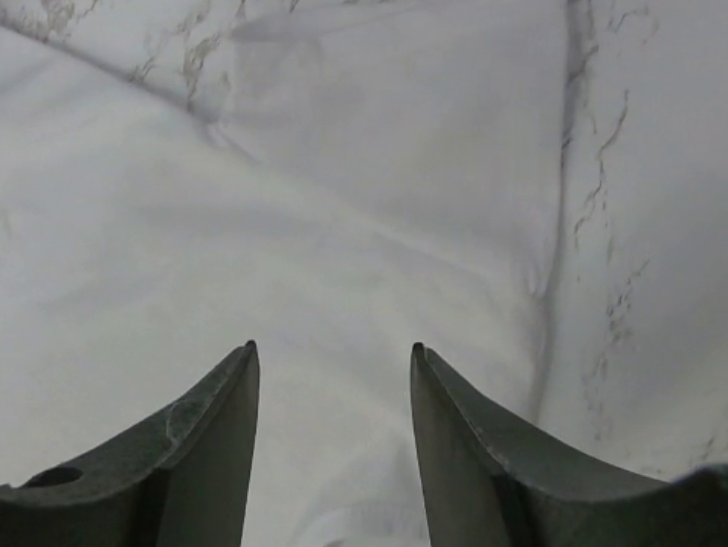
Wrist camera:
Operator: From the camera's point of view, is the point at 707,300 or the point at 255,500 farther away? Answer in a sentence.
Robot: My answer is the point at 255,500.
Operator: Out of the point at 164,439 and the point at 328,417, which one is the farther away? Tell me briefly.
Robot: The point at 328,417, by depth.
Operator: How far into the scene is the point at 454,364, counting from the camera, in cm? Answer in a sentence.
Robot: The point at 454,364 sits about 28.8 cm away.
